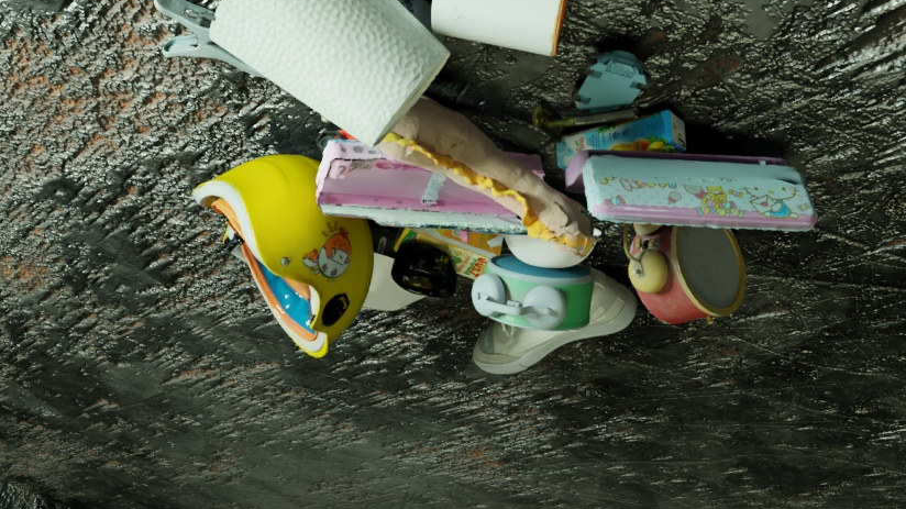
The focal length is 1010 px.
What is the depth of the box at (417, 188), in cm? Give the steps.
Edge pixels: (316, 183), (521, 221)
Physical size ≈ 21.2 cm
Size in the image = sqrt((521 - 316)^2 + (221 - 183)^2) = 208 px
Distance = focal length * physical size / size in the image = 1010 * 21.2 / 208 = 102.9 cm
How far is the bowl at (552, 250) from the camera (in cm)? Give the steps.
Edge pixels: (503, 237), (587, 256)
Physical size ≈ 9.4 cm
Size in the image = sqrt((587 - 503)^2 + (256 - 237)^2) = 86 px
Distance = focal length * physical size / size in the image = 1010 * 9.4 / 86 = 110.4 cm
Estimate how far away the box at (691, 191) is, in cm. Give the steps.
Edge pixels: (564, 181), (808, 194)
Physical size ≈ 23.0 cm
Size in the image = sqrt((808 - 564)^2 + (194 - 181)^2) = 244 px
Distance = focal length * physical size / size in the image = 1010 * 23.0 / 244 = 95.2 cm
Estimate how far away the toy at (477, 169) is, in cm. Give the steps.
Edge pixels: (390, 128), (593, 238)
Physical size ≈ 21.7 cm
Size in the image = sqrt((593 - 390)^2 + (238 - 128)^2) = 231 px
Distance = focal length * physical size / size in the image = 1010 * 21.7 / 231 = 94.9 cm
